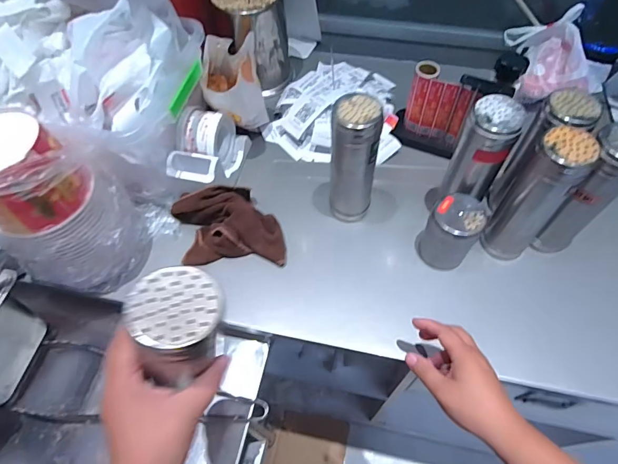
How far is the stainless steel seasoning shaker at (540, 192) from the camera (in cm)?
52.4
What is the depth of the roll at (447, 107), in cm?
65.8
